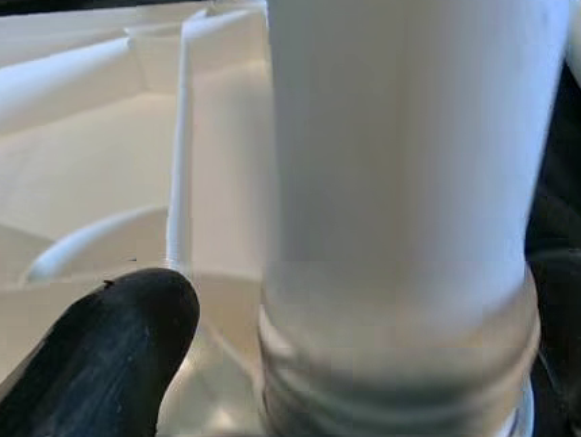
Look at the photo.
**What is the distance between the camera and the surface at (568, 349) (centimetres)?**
It's roughly 7.1 cm from the lens.

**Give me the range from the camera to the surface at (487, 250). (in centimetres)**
Looks like 6.4 cm.

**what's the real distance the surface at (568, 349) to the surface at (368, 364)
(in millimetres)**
Looks like 27 mm.

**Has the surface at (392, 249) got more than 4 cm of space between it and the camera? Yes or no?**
Yes

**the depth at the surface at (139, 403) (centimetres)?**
7.2 cm from the camera.

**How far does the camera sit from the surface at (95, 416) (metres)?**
The depth is 0.063 m.

